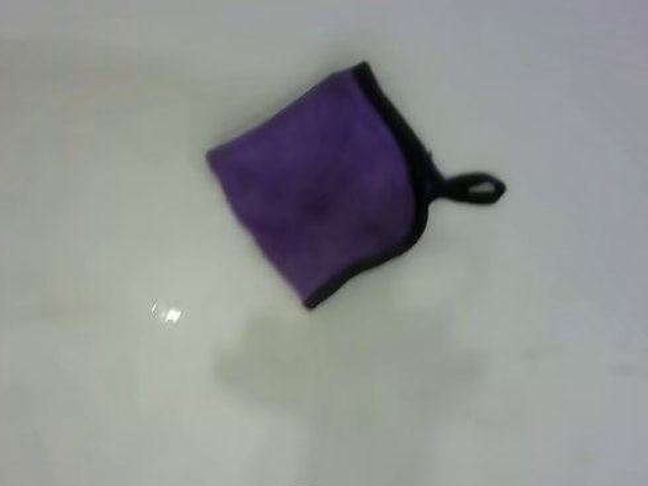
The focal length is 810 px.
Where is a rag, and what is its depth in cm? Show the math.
Pixel: (321, 187)
Opposite edges: (303, 94), (403, 252)
Span in the image = √((403 - 303)² + (252 - 94)²) = 187 px
True span ≈ 11.4 cm
Depth = focal length · true span / span in the image = 810 · 11.4 / 187 = 49.4 cm
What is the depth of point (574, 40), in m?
0.495
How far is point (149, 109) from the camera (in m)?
0.500
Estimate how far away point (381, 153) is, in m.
0.497
